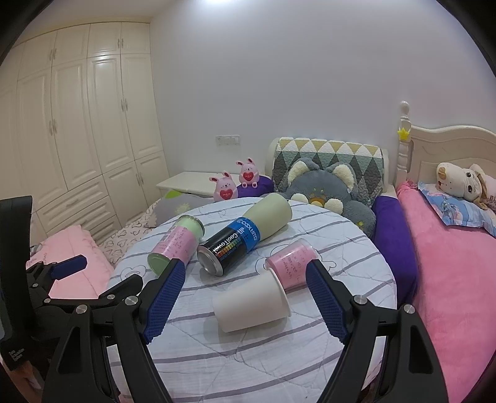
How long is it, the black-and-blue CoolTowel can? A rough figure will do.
0.12 m.

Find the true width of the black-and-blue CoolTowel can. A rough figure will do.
0.06 m.

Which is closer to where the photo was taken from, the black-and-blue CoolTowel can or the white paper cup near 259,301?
The white paper cup.

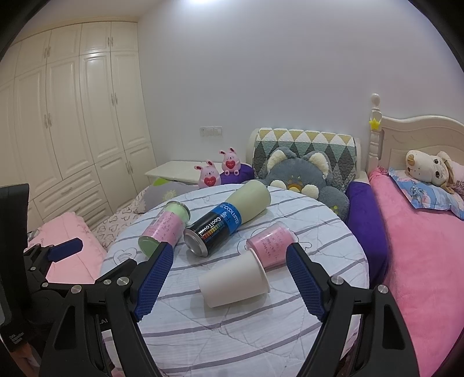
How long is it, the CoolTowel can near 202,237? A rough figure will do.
0.12 m.

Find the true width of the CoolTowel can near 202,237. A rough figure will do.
0.06 m.

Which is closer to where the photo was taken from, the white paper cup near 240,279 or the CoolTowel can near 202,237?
The white paper cup.

